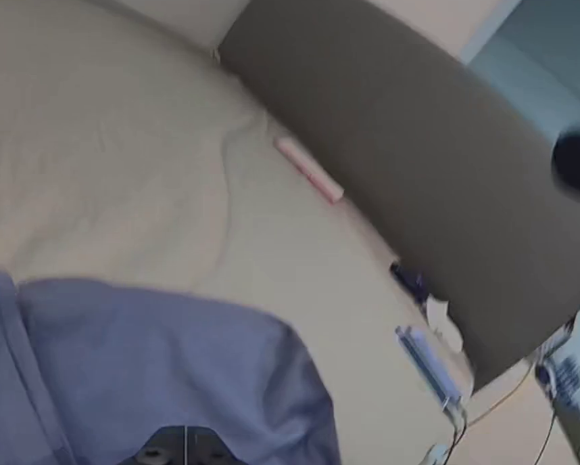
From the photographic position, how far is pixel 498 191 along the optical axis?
867 millimetres

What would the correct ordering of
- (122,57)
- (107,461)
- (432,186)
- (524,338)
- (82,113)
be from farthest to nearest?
(432,186)
(524,338)
(122,57)
(82,113)
(107,461)

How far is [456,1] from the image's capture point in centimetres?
101.6

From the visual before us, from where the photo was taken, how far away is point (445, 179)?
0.939m

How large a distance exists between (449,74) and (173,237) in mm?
932

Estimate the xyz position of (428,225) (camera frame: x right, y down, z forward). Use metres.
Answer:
(0.352, -0.021, 0.950)

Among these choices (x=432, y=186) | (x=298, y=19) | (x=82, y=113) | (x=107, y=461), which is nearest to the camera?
(x=107, y=461)

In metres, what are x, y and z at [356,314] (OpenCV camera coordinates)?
(0.100, 0.117, 0.555)

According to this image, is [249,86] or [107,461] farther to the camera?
[249,86]

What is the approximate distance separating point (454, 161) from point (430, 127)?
0.111 m

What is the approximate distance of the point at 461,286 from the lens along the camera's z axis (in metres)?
0.888

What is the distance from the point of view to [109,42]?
2.033 feet

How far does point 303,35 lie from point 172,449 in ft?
4.412

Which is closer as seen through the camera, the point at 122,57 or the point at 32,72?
the point at 32,72

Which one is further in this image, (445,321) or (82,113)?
(445,321)

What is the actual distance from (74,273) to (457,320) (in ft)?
2.877

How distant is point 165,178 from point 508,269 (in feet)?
2.619

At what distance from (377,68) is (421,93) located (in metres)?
0.158

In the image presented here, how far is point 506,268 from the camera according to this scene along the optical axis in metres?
0.836

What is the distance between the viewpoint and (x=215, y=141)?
62.2cm

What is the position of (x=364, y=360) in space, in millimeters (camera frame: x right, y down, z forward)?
(98, 157, 467)

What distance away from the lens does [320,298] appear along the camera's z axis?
0.495 metres

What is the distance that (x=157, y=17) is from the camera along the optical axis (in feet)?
4.061
